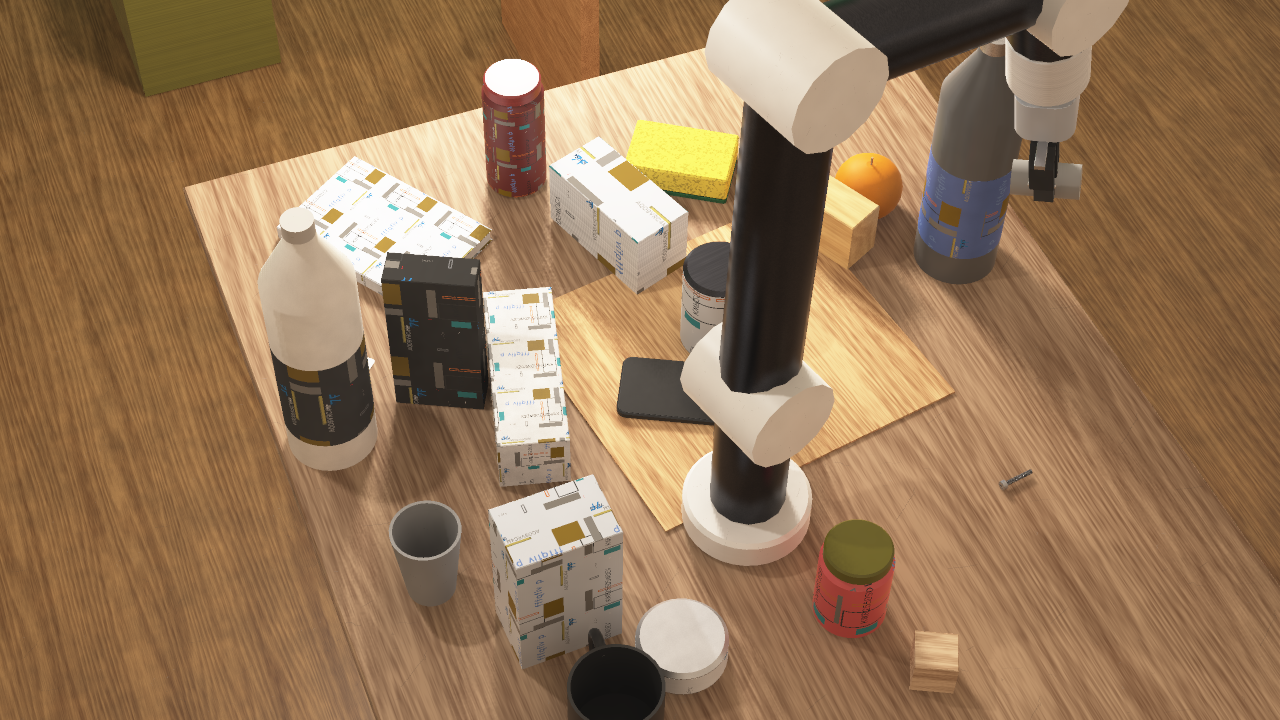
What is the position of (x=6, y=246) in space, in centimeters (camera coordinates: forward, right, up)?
(343.0, -105.2, 18.8)

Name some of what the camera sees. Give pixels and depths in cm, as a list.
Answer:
- mug (615, 683): 184.5 cm
- cup (427, 550): 192.7 cm

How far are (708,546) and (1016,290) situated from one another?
1.562 feet

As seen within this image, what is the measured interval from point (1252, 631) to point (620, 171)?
0.780 metres

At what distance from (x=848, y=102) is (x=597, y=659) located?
566mm

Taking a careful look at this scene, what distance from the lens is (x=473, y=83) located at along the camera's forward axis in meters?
3.692

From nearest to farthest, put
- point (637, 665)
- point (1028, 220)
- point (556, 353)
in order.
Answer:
point (637, 665)
point (556, 353)
point (1028, 220)

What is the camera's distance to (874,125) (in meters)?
2.329

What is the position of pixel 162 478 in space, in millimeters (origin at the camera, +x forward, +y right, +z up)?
(3135, -725, -180)

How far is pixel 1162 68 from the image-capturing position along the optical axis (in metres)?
3.741

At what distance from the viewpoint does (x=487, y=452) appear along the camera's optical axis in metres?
2.032

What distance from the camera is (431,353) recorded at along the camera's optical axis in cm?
200.3

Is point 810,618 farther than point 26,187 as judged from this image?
No

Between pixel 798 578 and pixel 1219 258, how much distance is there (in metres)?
1.754

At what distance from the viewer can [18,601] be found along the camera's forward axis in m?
2.993

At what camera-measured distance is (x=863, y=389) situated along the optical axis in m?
2.084

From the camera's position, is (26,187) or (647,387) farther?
(26,187)

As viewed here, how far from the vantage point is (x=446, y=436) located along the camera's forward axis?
204.3cm
